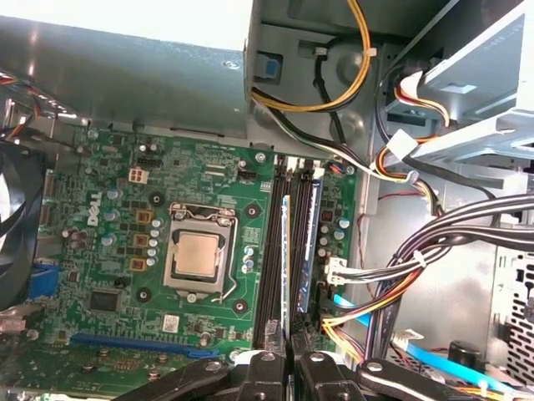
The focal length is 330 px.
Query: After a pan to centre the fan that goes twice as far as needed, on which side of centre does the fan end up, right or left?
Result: right
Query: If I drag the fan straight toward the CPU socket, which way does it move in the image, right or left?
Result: right
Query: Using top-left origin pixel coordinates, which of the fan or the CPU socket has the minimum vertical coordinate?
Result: the fan
